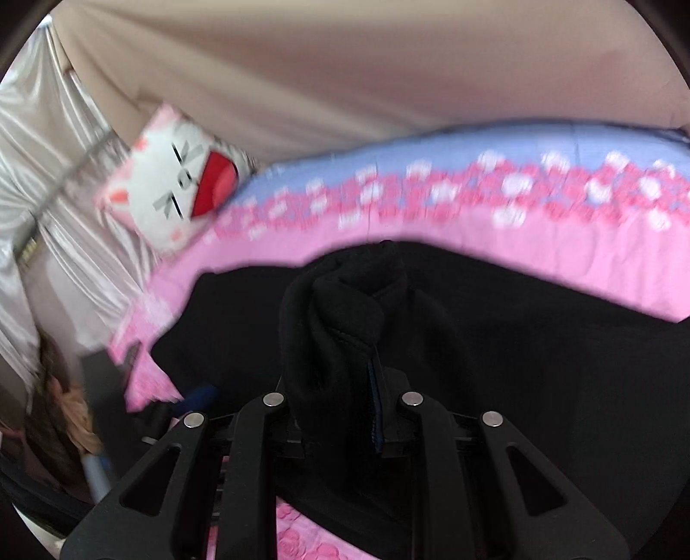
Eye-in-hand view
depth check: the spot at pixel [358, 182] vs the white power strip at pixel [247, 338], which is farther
No white power strip in view, so I can't say.
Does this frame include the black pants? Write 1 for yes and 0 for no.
1
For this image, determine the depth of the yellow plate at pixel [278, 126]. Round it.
I can't tell, because I don't see any yellow plate.
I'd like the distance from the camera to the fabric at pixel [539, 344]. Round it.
13 cm
